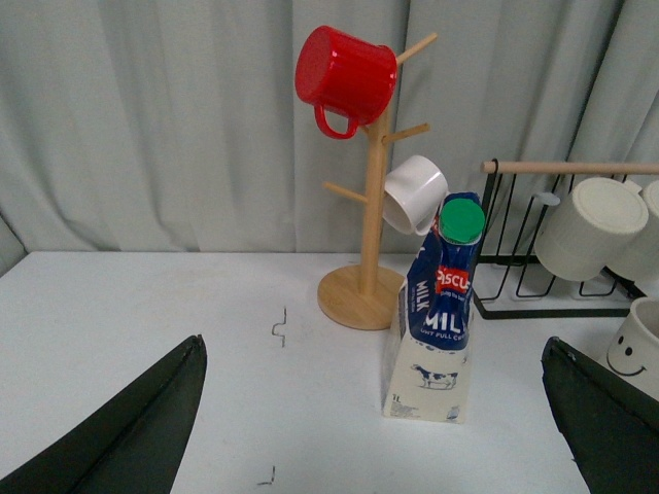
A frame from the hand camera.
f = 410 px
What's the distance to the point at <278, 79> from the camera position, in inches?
18.1 inches.

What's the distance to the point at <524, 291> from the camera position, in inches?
21.2 inches.

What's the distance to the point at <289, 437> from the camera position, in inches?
14.0 inches.

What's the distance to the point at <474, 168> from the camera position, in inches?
21.1 inches.

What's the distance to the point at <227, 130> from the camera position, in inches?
19.2 inches.

